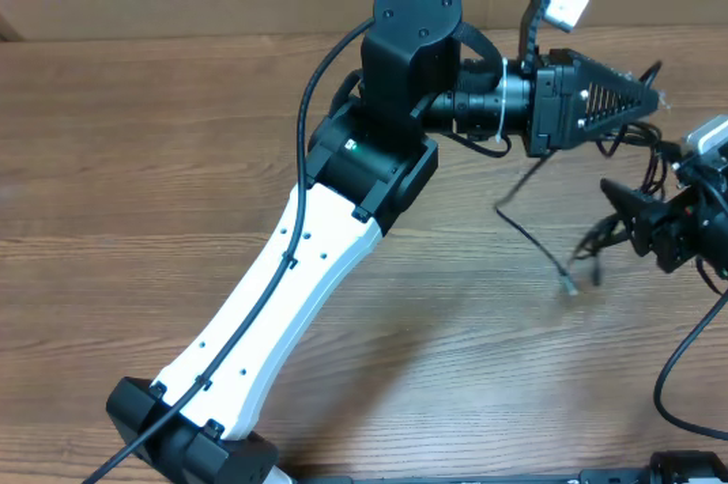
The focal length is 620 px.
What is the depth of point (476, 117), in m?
0.468
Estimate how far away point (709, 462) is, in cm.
69.1
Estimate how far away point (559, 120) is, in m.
0.467
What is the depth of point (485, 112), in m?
0.464
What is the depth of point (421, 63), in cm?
40.1
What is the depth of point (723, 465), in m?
0.685
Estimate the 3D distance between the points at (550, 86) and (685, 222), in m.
0.180
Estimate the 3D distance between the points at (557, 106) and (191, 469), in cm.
35.3
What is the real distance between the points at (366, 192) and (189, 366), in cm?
16.5
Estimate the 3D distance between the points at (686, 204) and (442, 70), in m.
0.247
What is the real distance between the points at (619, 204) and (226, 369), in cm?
38.2
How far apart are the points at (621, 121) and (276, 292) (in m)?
0.288
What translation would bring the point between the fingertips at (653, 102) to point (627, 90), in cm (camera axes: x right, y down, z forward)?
-2.4, -0.7, -1.2
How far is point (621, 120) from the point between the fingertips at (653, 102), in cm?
2.9
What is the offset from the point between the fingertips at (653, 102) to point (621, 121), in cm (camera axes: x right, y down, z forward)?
-2.6, 1.5, -0.1
